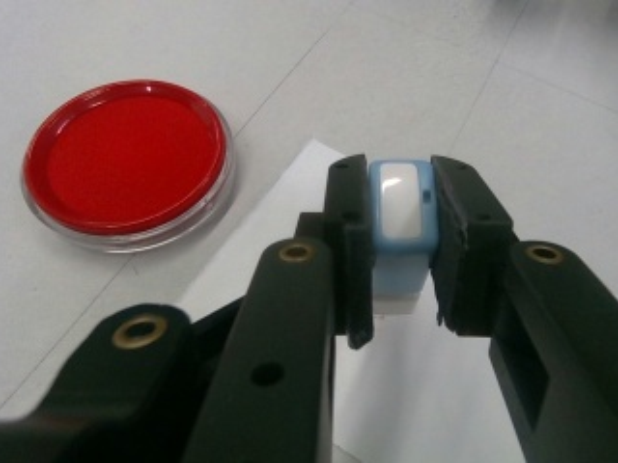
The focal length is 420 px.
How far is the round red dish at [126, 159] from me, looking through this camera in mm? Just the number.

168

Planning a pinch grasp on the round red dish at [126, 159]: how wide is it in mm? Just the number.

75

